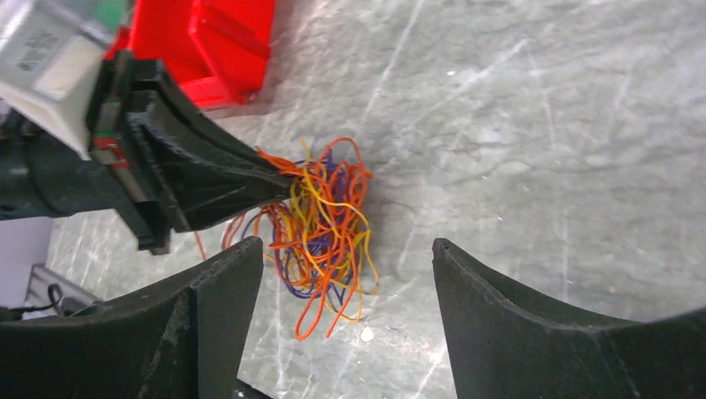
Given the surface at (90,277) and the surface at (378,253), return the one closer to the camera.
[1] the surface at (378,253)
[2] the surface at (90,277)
1

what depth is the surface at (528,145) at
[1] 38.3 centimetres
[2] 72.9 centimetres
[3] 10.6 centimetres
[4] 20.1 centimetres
4

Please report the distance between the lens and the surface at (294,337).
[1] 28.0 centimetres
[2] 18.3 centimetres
1

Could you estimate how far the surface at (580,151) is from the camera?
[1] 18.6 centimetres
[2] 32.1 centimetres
1

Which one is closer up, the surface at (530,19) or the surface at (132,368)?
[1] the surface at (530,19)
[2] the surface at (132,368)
2

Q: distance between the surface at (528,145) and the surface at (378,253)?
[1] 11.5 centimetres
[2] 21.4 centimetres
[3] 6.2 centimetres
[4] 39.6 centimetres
1

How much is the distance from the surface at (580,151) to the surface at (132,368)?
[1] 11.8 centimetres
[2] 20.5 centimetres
2

